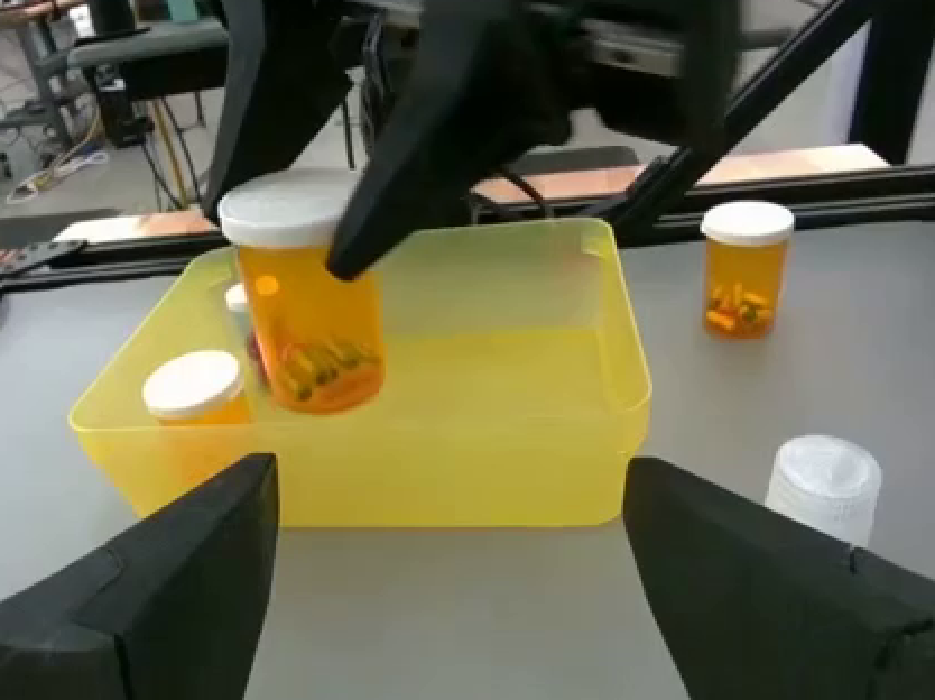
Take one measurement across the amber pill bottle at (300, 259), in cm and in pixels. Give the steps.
Actual size ~ 7.2 cm
Edge pixels: (284, 173), (329, 412)
Size in the image = sqrt((329 - 284)**2 + (412 - 173)**2) = 243 px
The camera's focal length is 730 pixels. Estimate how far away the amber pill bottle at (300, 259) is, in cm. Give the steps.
Depth = focal length * actual size / size in the image = 730 * 7.2 / 243 = 21.6 cm
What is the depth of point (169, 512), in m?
0.085
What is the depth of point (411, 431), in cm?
28.4
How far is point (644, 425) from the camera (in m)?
0.274
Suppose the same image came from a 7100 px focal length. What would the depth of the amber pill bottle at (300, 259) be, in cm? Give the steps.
Depth = focal length * actual size / size in the image = 7100 * 7.2 / 243 = 210.4 cm
